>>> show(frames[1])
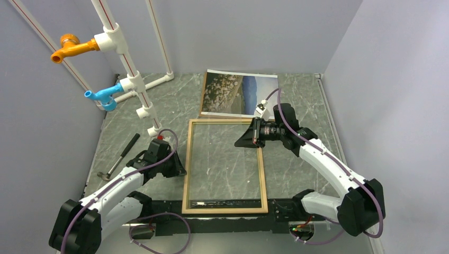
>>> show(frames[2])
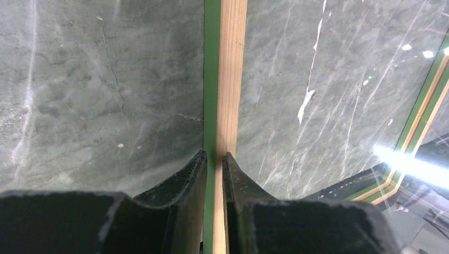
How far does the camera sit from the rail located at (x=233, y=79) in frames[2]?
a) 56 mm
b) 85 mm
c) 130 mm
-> c) 130 mm
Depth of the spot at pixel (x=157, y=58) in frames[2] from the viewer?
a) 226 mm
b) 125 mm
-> b) 125 mm
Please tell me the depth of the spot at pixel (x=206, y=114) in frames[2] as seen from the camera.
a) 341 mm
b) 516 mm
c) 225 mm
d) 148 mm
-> d) 148 mm
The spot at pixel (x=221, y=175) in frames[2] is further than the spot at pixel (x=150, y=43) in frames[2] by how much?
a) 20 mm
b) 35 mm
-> b) 35 mm
